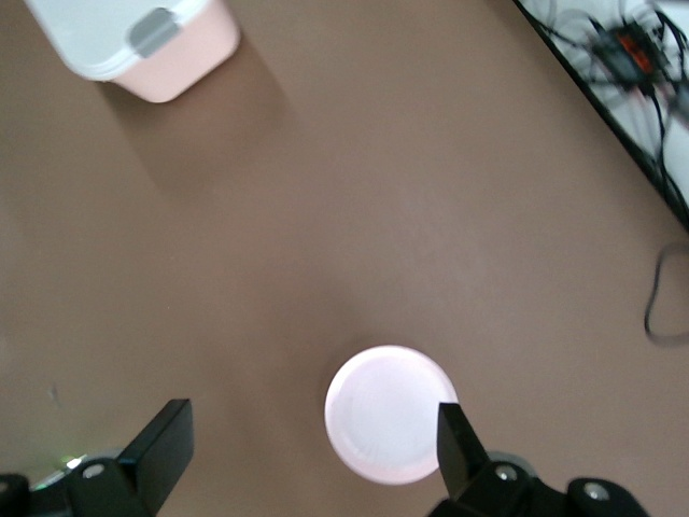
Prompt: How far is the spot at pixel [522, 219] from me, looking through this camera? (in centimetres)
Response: 58.4

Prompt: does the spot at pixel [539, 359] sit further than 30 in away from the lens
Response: nope

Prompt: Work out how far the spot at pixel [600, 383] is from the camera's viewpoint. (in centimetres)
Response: 55.0

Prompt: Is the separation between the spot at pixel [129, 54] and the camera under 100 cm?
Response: yep

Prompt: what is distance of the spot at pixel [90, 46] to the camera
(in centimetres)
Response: 50.6

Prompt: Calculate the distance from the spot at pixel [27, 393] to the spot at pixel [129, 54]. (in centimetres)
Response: 57.3

